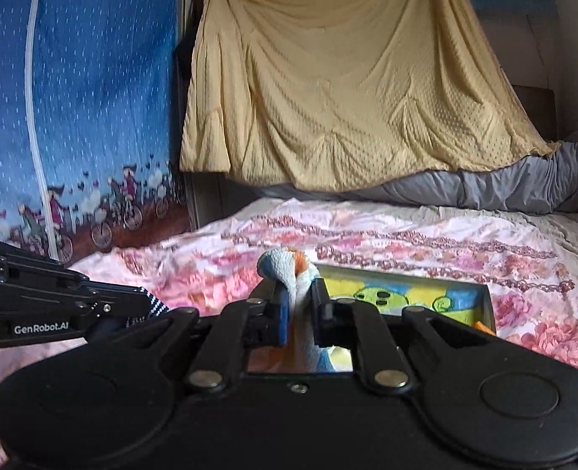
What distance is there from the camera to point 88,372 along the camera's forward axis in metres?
0.055

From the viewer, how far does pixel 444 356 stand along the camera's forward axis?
0.062 metres

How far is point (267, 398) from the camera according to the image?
56mm

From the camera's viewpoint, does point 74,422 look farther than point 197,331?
No

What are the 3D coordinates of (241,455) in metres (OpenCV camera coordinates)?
(-0.008, 0.037, 0.042)

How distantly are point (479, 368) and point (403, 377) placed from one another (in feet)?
0.062

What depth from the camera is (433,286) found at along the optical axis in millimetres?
536

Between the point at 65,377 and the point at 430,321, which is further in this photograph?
the point at 430,321

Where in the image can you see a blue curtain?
(71, 105)

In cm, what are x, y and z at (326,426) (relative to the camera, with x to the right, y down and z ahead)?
(0.6, 3.5, 4.9)

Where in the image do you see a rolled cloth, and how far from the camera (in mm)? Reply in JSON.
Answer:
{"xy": [288, 272], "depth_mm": 126}

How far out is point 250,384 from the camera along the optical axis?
2.37 inches

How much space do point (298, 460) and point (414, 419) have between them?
2.3 centimetres

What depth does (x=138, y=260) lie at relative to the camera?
66.3 centimetres

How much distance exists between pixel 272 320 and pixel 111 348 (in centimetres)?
5.2

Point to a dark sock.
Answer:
(153,304)

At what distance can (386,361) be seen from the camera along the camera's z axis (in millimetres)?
64

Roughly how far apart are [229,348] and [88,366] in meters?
0.036

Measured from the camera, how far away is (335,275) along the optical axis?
0.610 meters
